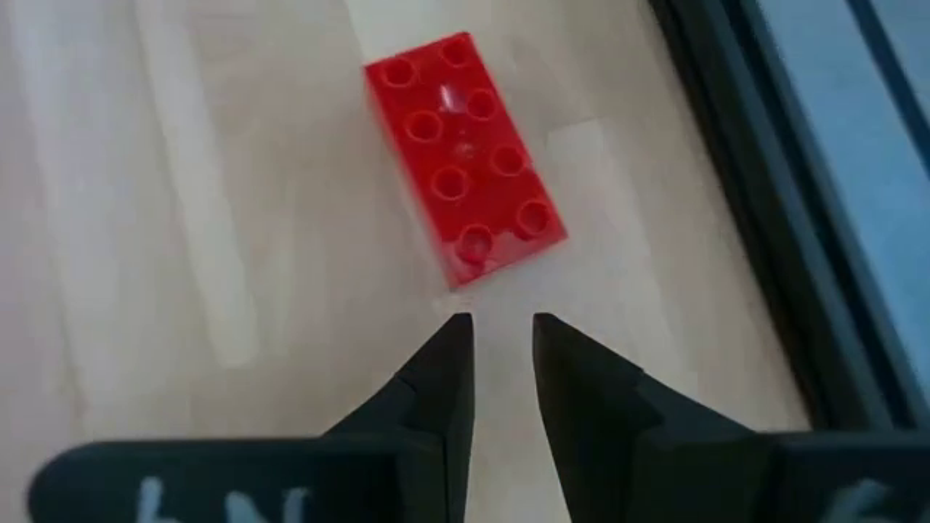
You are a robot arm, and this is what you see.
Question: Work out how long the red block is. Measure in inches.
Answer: I'd say 2.5 inches.

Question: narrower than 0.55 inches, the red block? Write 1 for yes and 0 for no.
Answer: 0

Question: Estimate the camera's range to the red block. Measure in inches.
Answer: It's about 4.9 inches away.

